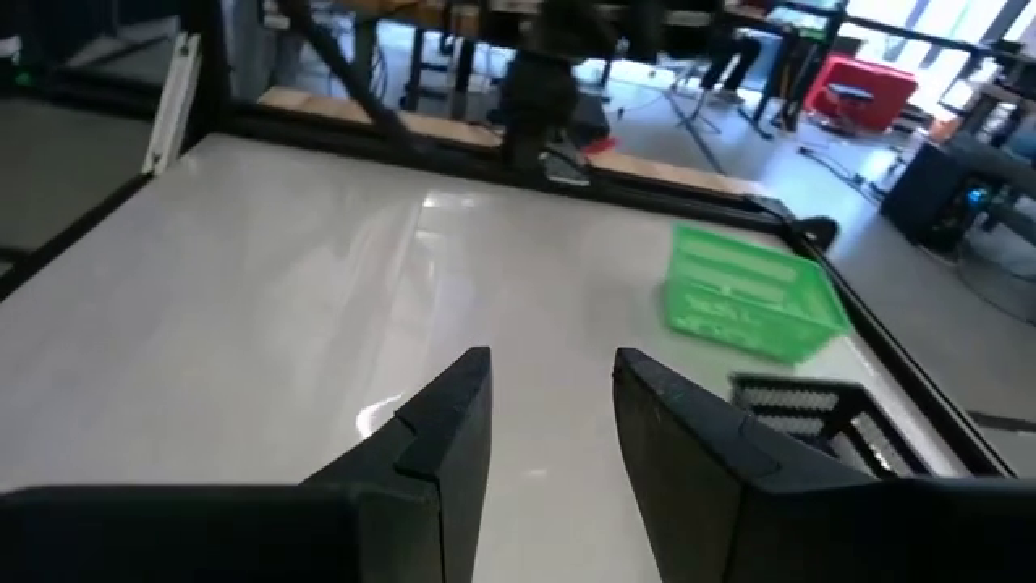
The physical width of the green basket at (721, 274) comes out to 154mm.
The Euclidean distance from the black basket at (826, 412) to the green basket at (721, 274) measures 187mm.
